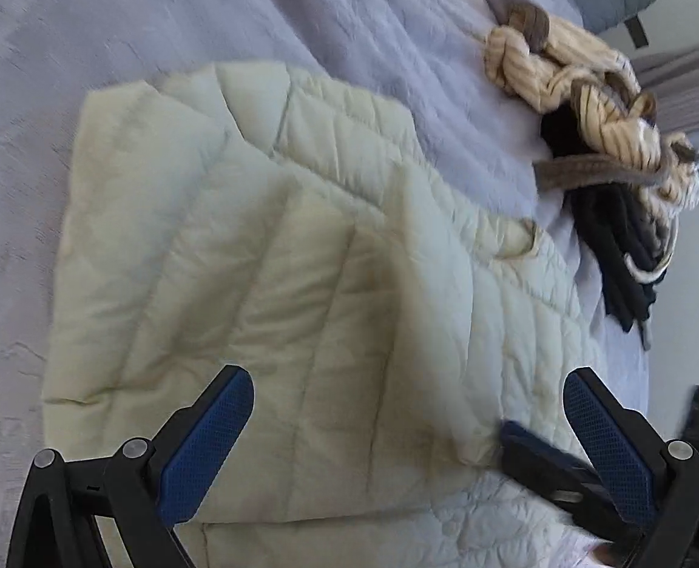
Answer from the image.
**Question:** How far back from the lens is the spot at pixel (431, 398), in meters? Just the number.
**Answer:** 0.191

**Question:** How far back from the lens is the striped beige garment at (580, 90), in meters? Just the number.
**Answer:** 0.383

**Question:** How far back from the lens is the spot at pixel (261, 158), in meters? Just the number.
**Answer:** 0.156

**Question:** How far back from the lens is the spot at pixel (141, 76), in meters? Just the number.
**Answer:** 0.148

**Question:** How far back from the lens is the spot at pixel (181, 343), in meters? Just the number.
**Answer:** 0.132

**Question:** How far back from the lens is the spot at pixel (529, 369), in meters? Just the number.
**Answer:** 0.269

